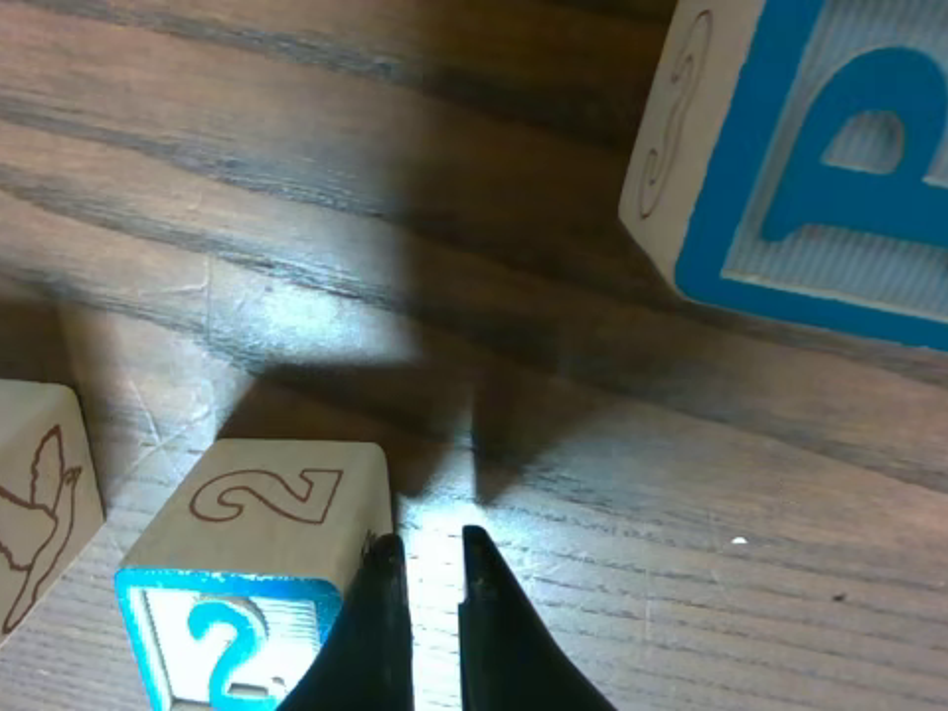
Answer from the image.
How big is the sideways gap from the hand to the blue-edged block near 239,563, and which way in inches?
For the blue-edged block near 239,563: 0.8 in left.
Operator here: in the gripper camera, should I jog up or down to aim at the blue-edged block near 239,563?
Up, in the camera frame.
